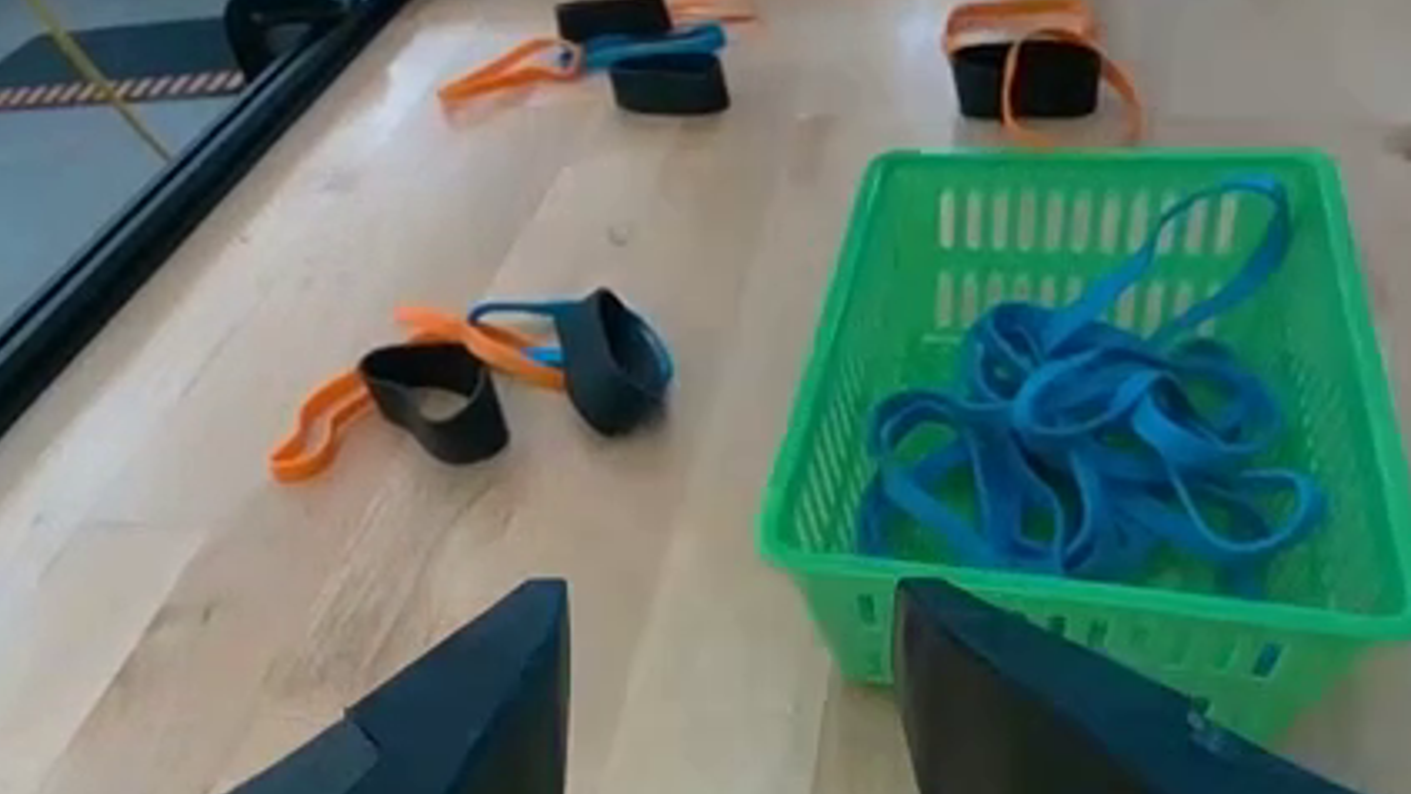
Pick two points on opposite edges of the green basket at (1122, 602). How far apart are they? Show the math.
Actual span: about 11.2 cm
Edge pixels: (785, 445), (1399, 445)
Apparent span = 1399 - 785 = 614 px
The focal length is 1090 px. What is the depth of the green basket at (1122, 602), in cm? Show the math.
Distance from the camera = focal length * actual span / apparent span = 1090 * 11.2 / 614 = 19.9 cm
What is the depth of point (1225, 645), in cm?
18.8
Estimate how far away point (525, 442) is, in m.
0.33
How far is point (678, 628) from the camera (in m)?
0.27
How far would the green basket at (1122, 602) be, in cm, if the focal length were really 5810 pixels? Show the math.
Distance from the camera = focal length * actual span / apparent span = 5810 * 11.2 / 614 = 106.0 cm
